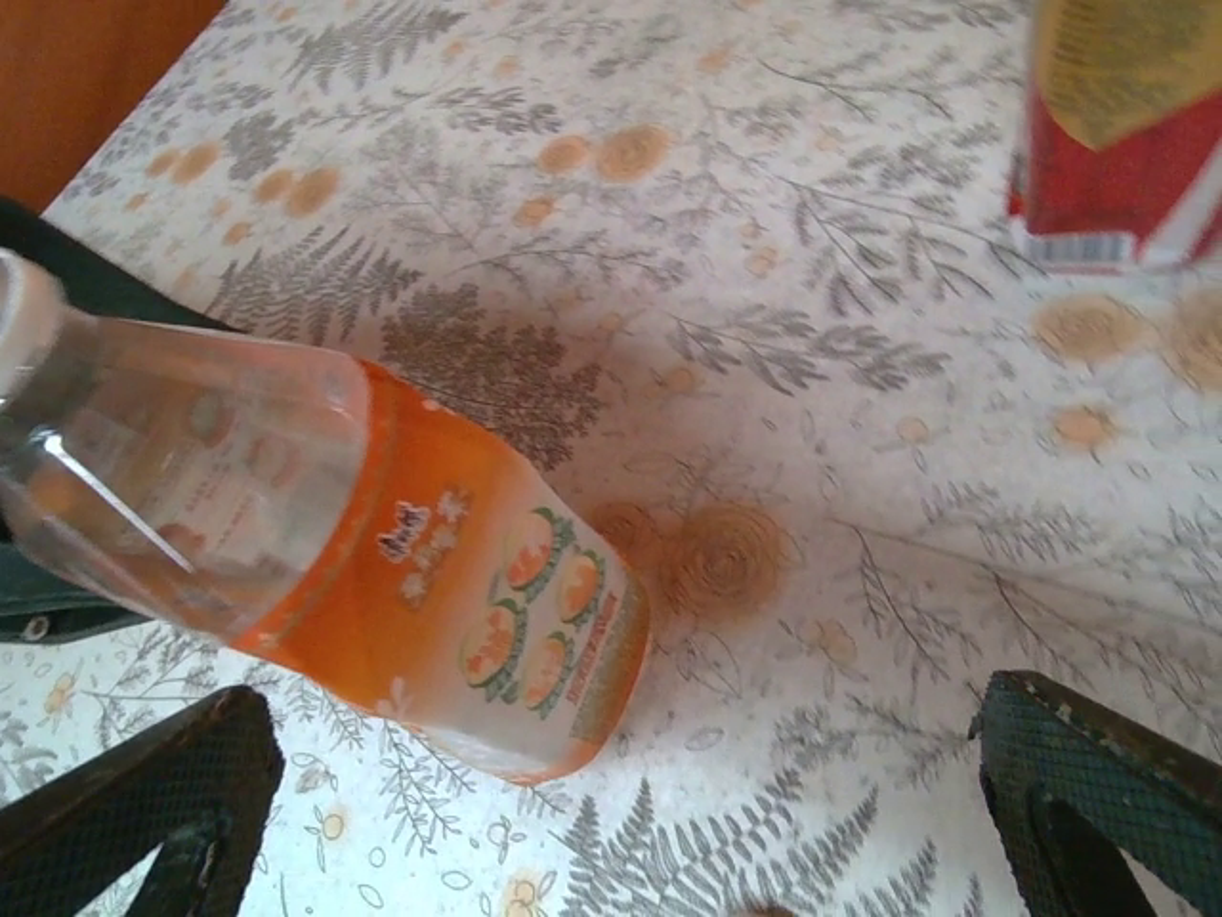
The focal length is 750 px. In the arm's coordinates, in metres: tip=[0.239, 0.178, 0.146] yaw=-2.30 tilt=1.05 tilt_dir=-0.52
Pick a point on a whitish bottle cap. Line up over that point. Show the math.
Whitish bottle cap: at (31, 295)
Where the gripper would land: (798, 820)
Gap right in the image ≈ -0.066 m
Gap up in the image ≈ 0.050 m
Image right, in the arm's axes = (cos(yaw), sin(yaw)) = (cos(-2.30), sin(-2.30)) = (-0.666, -0.746)
Image up, in the arm's axes = (-sin(yaw), cos(yaw)) = (0.746, -0.666)
Move = gap right · image right + gap up · image up = -0.066 · (-0.666, -0.746) + 0.050 · (0.746, -0.666) = (0.081, 0.016) m
Goal = tip + move = (0.239, 0.178) + (0.081, 0.016) = (0.320, 0.194) m
Length of the move = √(0.081² + 0.016²) = 0.083 m
Already lined up (within 0.02 m)? 0.083 ≥ 0.02, so no
